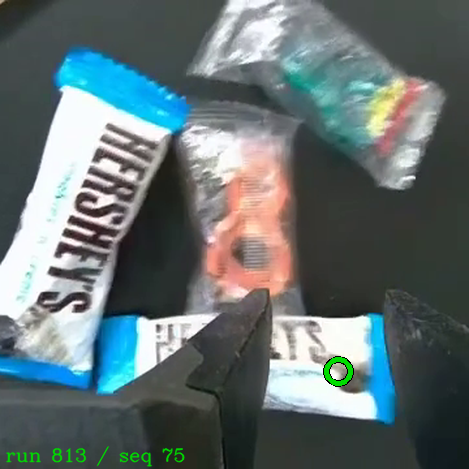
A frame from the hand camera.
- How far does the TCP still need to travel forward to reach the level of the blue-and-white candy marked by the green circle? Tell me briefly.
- Something like 1.2 cm.
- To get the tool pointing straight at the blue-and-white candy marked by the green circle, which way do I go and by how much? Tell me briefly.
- The move is 0.4 cm to the right and 2.8 cm down.
